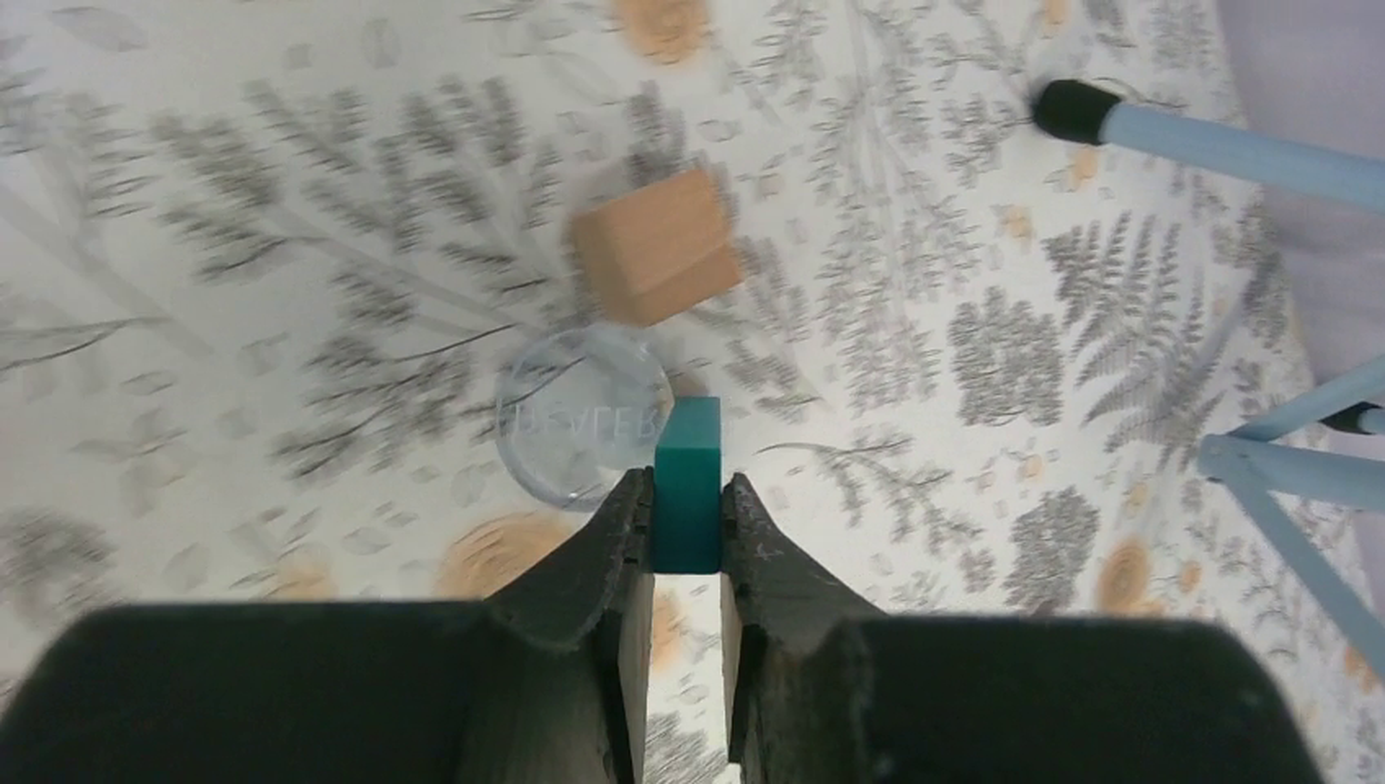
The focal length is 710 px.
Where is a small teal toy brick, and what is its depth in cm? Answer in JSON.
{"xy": [685, 534], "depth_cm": 13.7}
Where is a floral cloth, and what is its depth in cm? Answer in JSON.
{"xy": [301, 170], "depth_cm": 15.6}
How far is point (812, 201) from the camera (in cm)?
22.0
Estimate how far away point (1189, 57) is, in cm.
29.8
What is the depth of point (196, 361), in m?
0.152
